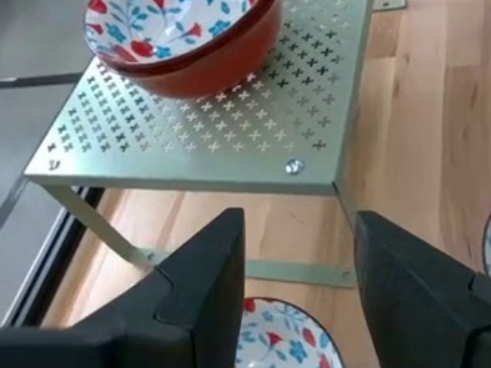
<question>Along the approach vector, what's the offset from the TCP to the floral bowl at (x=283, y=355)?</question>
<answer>5.6 in</answer>
